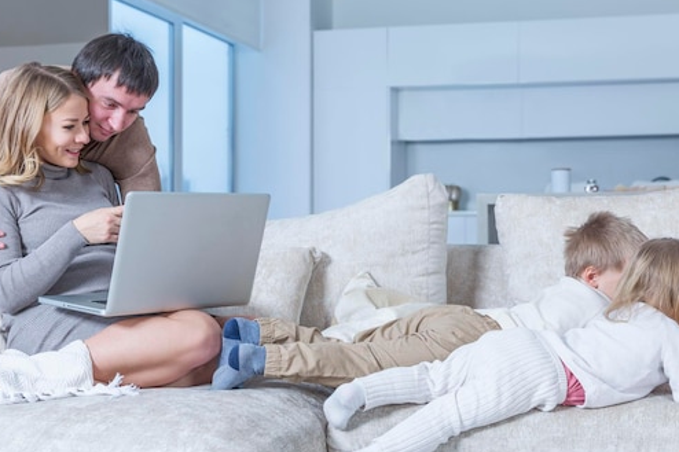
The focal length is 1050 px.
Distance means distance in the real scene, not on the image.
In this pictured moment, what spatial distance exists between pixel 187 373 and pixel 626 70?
486 centimetres

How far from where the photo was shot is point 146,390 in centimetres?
208

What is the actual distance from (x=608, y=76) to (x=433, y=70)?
1085 mm

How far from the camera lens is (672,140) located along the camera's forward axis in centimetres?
689

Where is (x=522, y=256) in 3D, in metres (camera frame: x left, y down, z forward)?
(-0.48, 0.08, 2.77)

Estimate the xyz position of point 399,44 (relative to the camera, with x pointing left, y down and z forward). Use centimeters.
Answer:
(-39, -118, 680)

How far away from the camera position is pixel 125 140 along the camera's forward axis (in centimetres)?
265

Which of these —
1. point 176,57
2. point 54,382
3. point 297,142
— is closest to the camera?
point 54,382

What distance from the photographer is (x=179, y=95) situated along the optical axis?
19.4ft

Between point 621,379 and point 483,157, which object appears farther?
point 483,157

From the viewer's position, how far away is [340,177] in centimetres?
701

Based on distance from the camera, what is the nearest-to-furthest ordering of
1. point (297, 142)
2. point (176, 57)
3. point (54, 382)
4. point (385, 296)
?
point (54, 382) < point (385, 296) < point (176, 57) < point (297, 142)

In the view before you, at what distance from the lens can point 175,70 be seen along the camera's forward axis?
5.89m

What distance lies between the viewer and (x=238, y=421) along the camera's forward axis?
1.81 m

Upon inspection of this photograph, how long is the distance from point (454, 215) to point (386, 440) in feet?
15.6

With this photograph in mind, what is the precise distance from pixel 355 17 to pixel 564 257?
506 cm

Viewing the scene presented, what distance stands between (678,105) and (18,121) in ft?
17.1

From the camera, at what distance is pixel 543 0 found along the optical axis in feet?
23.4

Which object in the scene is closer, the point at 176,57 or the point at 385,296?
the point at 385,296

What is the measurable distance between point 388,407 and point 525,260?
0.82 m

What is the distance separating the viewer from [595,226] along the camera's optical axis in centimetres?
252

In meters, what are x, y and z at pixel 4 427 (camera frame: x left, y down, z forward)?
(0.57, 0.34, 1.78)
